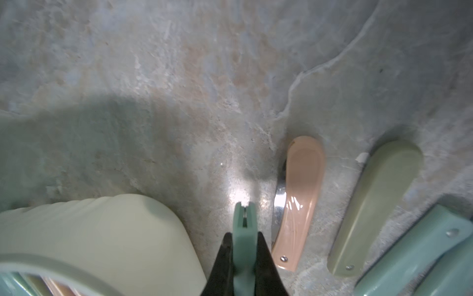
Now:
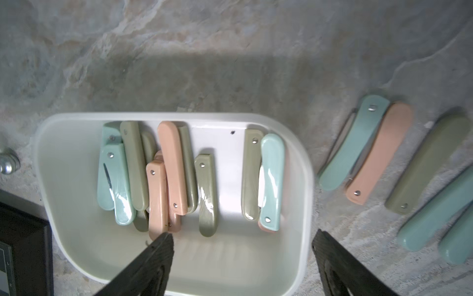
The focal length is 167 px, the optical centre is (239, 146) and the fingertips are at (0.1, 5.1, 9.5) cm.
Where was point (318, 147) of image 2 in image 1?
[222, 207]
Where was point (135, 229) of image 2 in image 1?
out of view
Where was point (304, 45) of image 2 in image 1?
[150, 81]
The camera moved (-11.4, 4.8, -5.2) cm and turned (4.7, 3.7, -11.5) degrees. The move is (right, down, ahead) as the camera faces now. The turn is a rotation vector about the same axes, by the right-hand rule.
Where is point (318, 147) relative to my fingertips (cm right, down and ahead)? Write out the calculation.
Match in image 1: (222, 207)
Lens distortion: small
Without the rotation = (222, 207) rotated by (-4.7, -3.7, 11.5) degrees = (197, 218)
Shift in x = 197 - 318 = -121 px
Pixels from centre = 197 - 239 = -42 px
Depth = (focal length × move right - pixels from centre × move ahead) / shift = (167 × (-11.4) - (-42) × (-5.2)) / (-121) = (-1903.8 - 218.4) / (-121) = -2122.2 / (-121) = 17.5 cm
Right of the camera = (x - centre x) × depth / focal length = (318 - 239) × 17.5 / 167 = 8.3 cm
Down from the camera = (y - centre y) × depth / focal length = (147 - 146) × 17.5 / 167 = 0.1 cm
From the fingertips = (right, down, depth) - fingertips = (8.3, 0.1, 17.5) - (0.1, 5.1, 9.5) = (8.2, -5.0, 8.0) cm
Would the fingertips close on that exact spot? no
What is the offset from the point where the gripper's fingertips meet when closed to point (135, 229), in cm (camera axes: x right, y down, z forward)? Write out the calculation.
Match in image 1: out of view, so can't triangulate
Depth ≈ 21.2 cm
Right of the camera ≈ -13.3 cm
Down from the camera ≈ 9.9 cm
From the fingertips = (right, down, depth) - fingertips = (-13.3, 9.9, 21.2) - (0.1, 5.1, 9.5) = (-13.4, 4.8, 11.7) cm
Would the fingertips close on that exact spot? no
